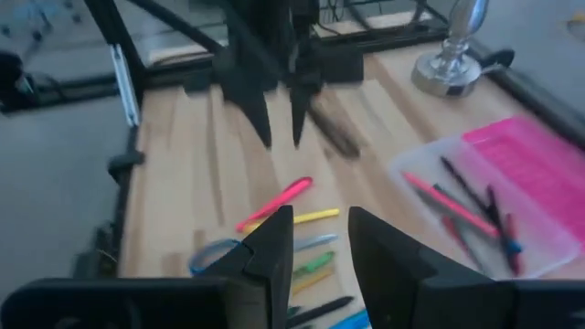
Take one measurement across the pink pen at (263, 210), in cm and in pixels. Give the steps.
Physical span ≈ 13.7 cm
Endpoints: (237, 229), (311, 177)
Span in the image = sqrt((311 - 237)^2 + (229 - 177)^2) = 90 px
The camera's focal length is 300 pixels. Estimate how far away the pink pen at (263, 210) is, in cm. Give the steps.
Depth = focal length * physical span / span in the image = 300 * 13.7 / 90 = 45.7 cm
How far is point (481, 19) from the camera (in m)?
0.518
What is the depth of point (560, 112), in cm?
52.5
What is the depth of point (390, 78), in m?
0.646
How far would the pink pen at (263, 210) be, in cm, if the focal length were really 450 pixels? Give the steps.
Depth = focal length * physical span / span in the image = 450 * 13.7 / 90 = 68.5 cm
